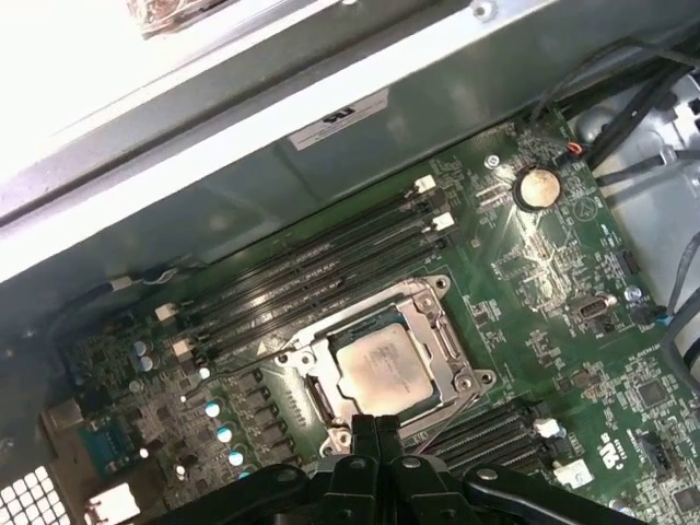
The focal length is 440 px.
Query: After the wrist spins the camera 180 degrees about its viewing axis, where does the coin battery seen at <539, 186> appear, right or left?
1. left
2. right
Result: 1
Query: Would cropping away the right half of the photo leave the coin battery seen at <539, 186> in it?
1. no
2. yes
Result: 1
